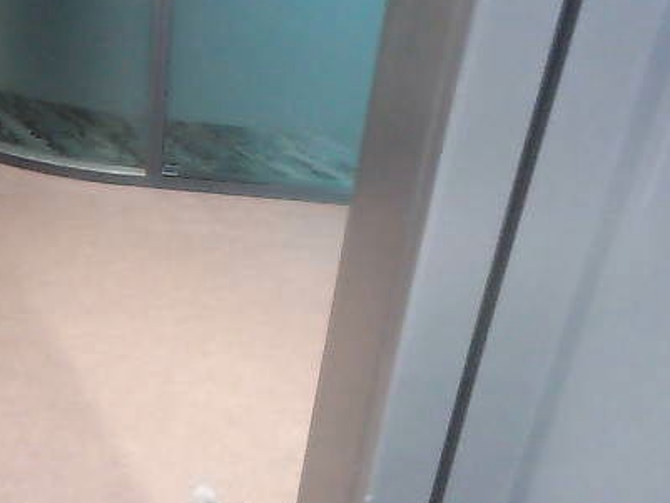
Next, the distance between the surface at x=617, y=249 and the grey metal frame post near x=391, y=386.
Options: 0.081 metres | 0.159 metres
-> 0.081 metres
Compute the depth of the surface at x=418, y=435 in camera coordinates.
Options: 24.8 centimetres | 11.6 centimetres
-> 24.8 centimetres
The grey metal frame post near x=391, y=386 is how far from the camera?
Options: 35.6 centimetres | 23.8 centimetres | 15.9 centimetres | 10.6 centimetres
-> 23.8 centimetres
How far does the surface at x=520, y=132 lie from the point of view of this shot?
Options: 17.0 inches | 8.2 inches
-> 8.2 inches
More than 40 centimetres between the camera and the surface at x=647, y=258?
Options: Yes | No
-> No
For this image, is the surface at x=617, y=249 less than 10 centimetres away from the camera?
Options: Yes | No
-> No
